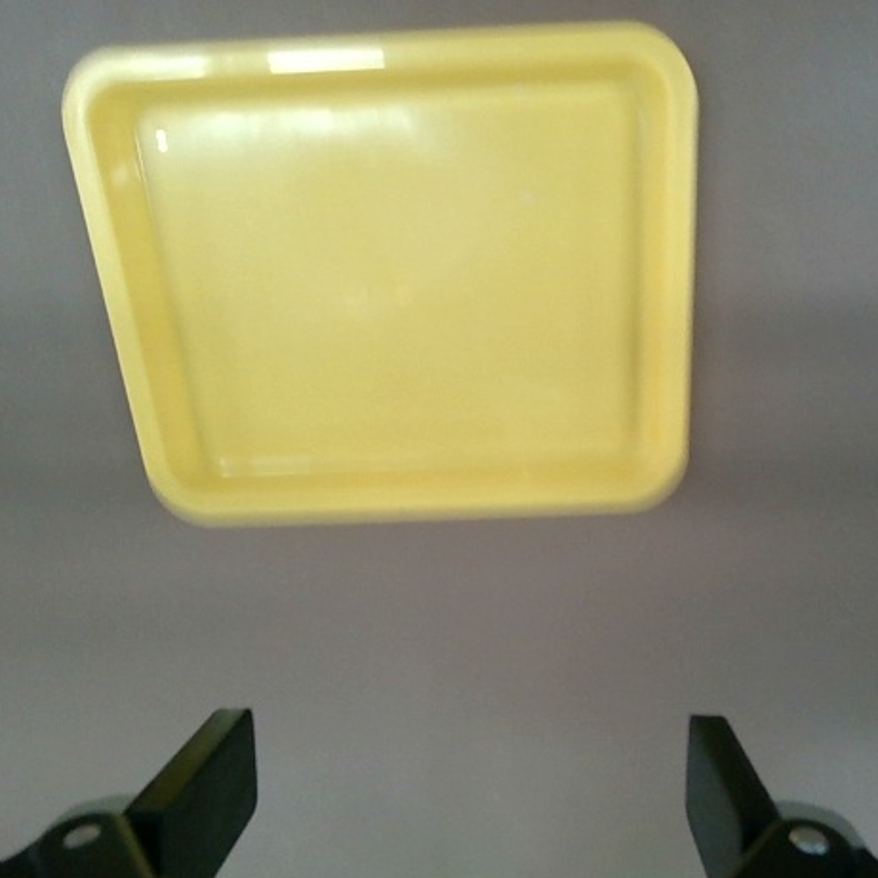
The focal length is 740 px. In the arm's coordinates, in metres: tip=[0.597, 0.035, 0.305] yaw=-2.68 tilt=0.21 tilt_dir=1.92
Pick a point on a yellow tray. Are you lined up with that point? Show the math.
Yellow tray: at (389, 267)
Where the gripper would land: (514, 394)
Offset right in the image ≈ -0.073 m
Offset up in the image ≈ 0.079 m
Image right, in the arm's axes = (cos(yaw), sin(yaw)) = (cos(-2.68), sin(-2.68)) = (-0.895, -0.445)
Image up, in the arm's axes = (-sin(yaw), cos(yaw)) = (0.445, -0.895)
Move = offset right × image right + offset up × image up = -0.073 × (-0.895, -0.445) + 0.079 × (0.445, -0.895) = (0.100, -0.038) m
Goal = tip + move = (0.597, 0.035) + (0.100, -0.038) = (0.697, -0.003) m
Distance to move = √(0.100² + (-0.038)²) = 0.107 m
Lined up (within 0.02 m)? 0.107 ≥ 0.02, so no
